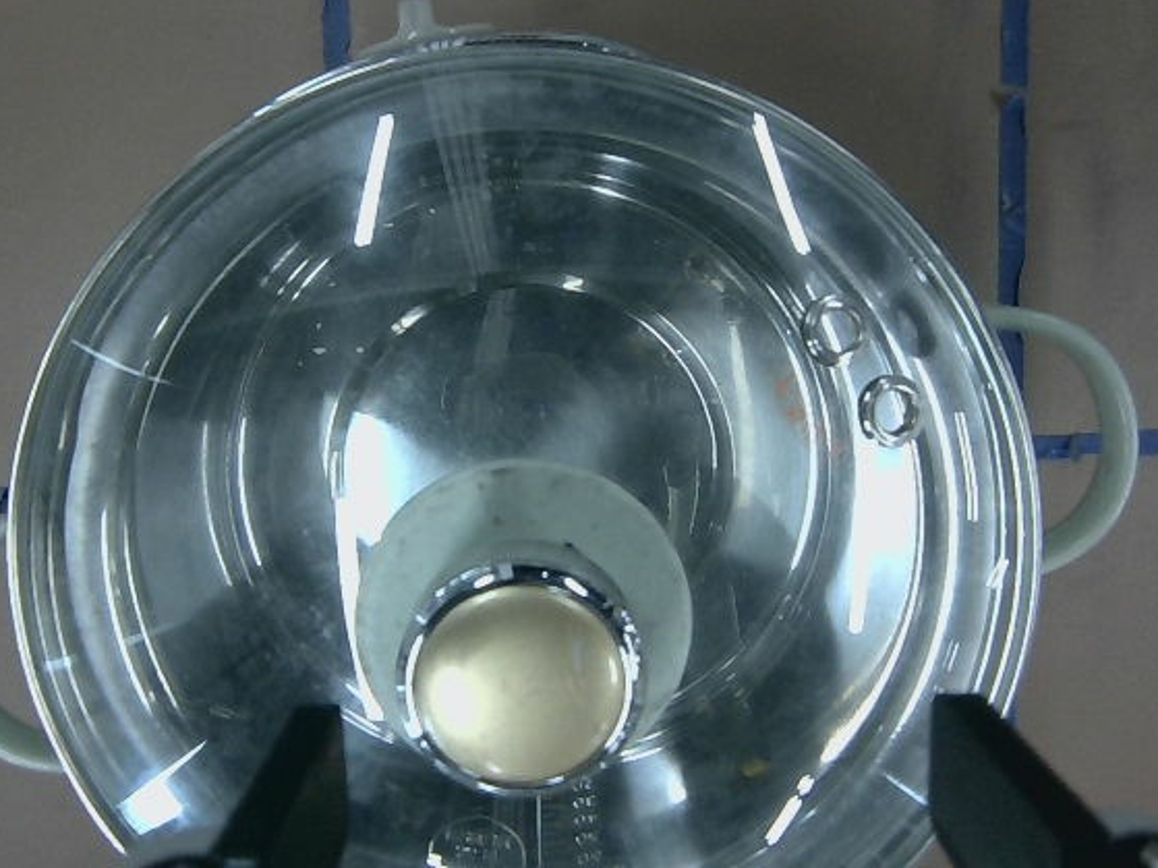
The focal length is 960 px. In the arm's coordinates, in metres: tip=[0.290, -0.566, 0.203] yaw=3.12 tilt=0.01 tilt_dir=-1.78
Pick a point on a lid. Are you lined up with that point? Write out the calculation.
Lid: pixel (695, 423)
Spot straight below the gripper: (628, 699)
Error right in the image: about 0.024 m
Error up in the image: about 0.037 m
Image right, in the arm's axes = (cos(yaw), sin(yaw)) = (cos(3.12), sin(3.12)) = (-1.000, 0.022)
Image up, in the arm's axes = (-sin(yaw), cos(yaw)) = (-0.022, -1.000)
Move = error right * image right + error up * image up = 0.024 * (-1.000, 0.022) + 0.037 * (-0.022, -1.000) = (-0.025, -0.036) m
New position = tip + move = (0.290, -0.566) + (-0.025, -0.036) = (0.265, -0.602) m
Distance to move = sqrt((-0.025)^2 + (-0.036)^2) = 0.044 m
Lined up (within 0.02 m)? 0.044 >= 0.02, so no
